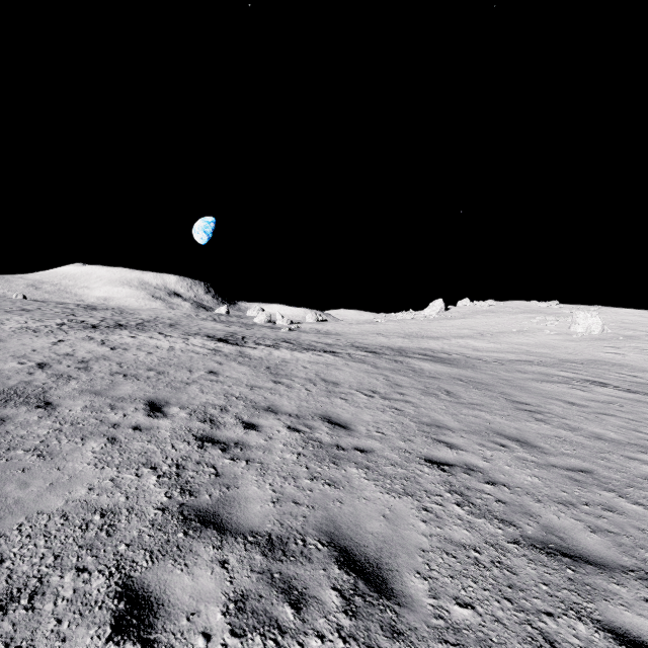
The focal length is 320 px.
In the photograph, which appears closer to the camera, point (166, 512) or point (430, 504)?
point (166, 512)

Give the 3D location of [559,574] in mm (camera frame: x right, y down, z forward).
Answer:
(2452, 2610, 3375)

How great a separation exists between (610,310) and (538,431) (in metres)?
47.8

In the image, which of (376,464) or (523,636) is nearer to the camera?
(523,636)

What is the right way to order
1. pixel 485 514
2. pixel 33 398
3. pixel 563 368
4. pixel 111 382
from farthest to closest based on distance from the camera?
pixel 563 368
pixel 111 382
pixel 33 398
pixel 485 514

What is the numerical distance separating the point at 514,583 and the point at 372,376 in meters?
10.1

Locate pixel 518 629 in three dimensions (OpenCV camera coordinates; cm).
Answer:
(163, 255, 270)

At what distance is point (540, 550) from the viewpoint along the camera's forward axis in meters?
3.73

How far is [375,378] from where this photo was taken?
12922 mm

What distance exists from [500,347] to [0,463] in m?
32.0

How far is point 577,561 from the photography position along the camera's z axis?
11.8ft

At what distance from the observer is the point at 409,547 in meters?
3.55

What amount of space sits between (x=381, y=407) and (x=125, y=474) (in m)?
6.26

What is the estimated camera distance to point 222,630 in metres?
2.43

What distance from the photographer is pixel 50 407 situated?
644 centimetres

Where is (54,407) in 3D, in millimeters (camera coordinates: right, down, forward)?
(-5387, 1668, 6469)

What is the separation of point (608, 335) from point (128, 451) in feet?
136

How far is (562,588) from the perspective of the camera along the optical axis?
3189mm

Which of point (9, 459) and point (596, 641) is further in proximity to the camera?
point (9, 459)

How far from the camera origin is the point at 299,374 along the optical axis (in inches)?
487

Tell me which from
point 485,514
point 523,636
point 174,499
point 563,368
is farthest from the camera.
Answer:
point 563,368

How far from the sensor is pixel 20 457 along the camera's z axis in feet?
14.8

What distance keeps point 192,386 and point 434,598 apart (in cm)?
786
